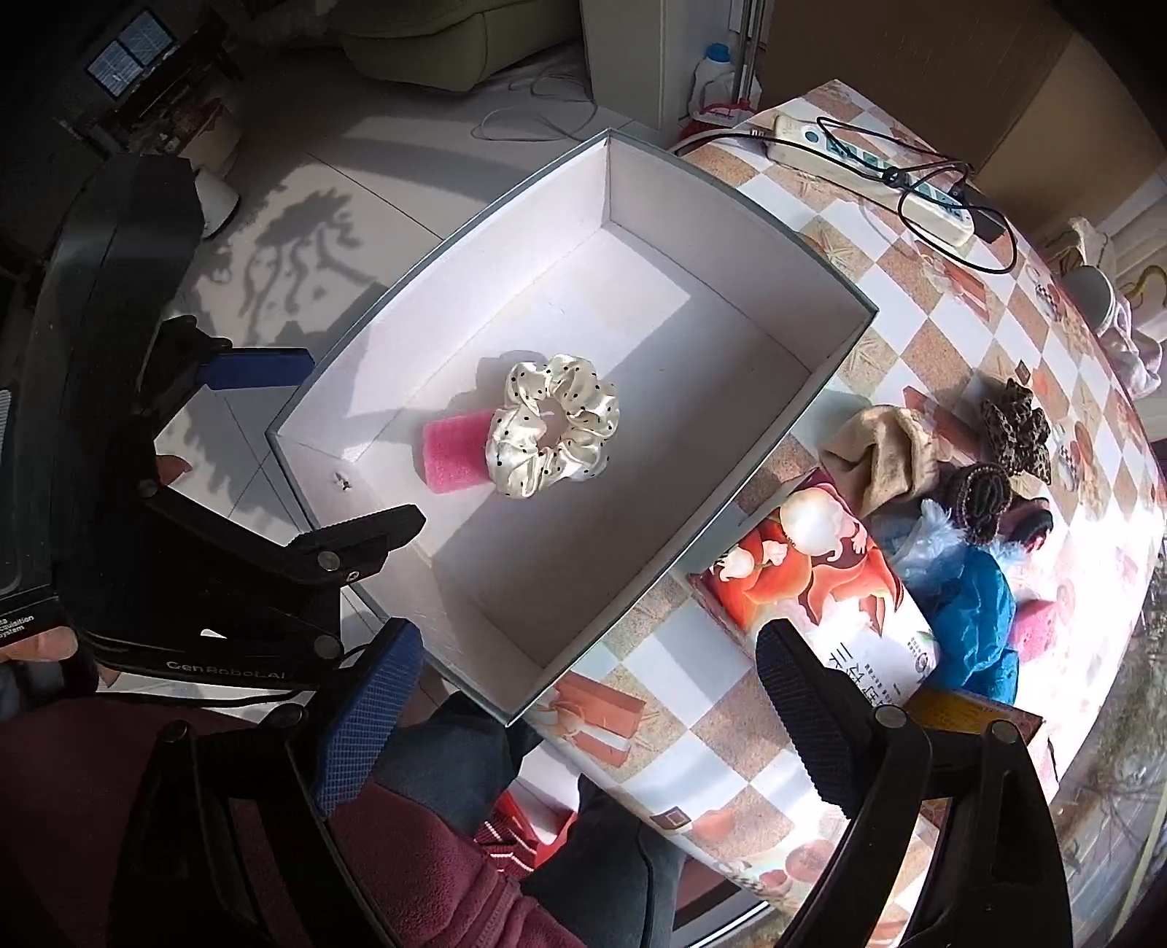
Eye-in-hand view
**Question:** Give me the signed offset of the cream dotted scrunchie from the camera along each of the axes x forward, y right, z up, in m.
**Answer:** (0.249, -0.038, 0.016)

